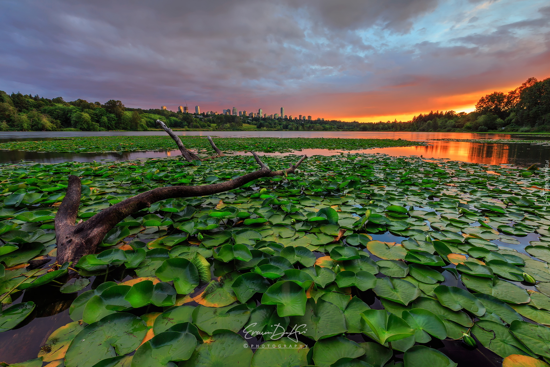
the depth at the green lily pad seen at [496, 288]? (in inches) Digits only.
34.2
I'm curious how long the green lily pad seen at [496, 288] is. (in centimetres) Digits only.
25.5
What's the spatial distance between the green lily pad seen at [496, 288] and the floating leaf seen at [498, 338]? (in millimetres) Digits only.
246
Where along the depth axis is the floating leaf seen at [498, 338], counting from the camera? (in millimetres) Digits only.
693
